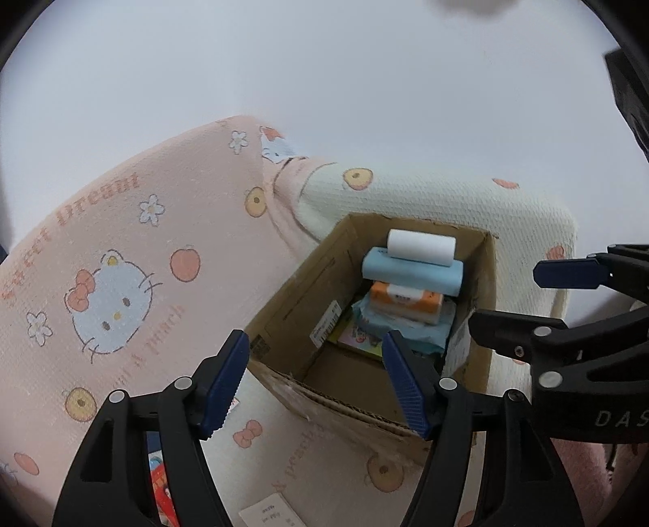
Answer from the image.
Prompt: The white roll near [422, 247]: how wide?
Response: 4.1 centimetres

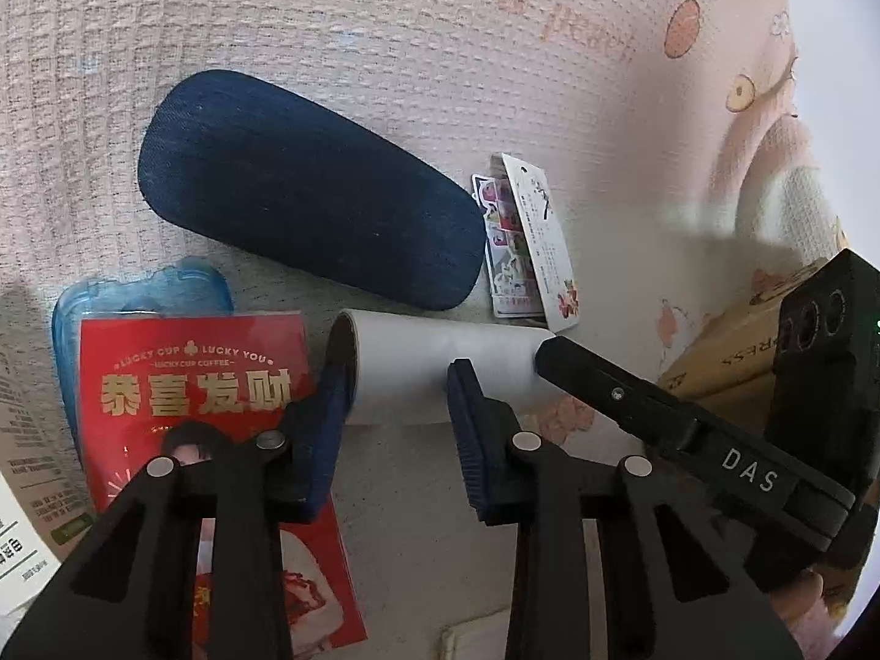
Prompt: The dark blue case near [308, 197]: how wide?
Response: 5.7 centimetres

